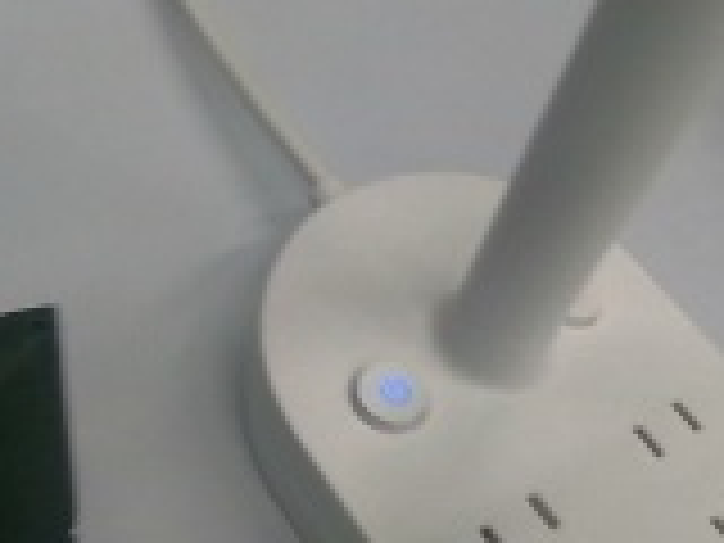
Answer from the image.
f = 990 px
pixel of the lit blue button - (x=391, y=395)
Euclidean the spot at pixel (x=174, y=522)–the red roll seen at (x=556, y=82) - Not found.
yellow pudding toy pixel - Yellow pudding toy not visible.
